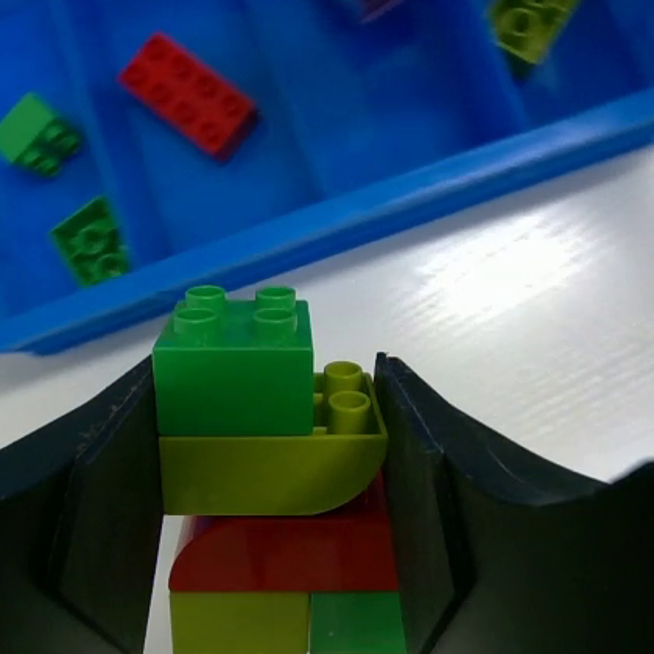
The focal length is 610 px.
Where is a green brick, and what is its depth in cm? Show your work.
Location: (231, 360)
Edges: (153, 361), (312, 361)
Size in the image = 312 - 153 = 159 px
Physical size ~ 3.1 cm
Distance = focal length * physical size / size in the image = 610 * 3.1 / 159 = 11.9 cm
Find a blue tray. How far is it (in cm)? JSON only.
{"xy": [397, 120], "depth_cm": 29.8}
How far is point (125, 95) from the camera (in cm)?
31.6
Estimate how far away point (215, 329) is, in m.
0.127
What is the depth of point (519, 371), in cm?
28.5
